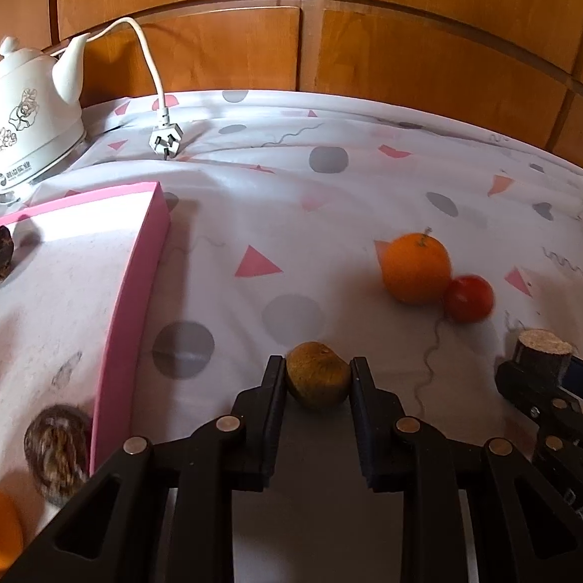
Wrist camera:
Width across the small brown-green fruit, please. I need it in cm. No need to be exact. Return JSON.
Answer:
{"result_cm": 2}
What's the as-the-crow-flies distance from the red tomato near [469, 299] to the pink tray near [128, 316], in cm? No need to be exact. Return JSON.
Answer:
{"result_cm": 16}
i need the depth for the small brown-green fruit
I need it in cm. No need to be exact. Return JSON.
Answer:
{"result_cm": 10}
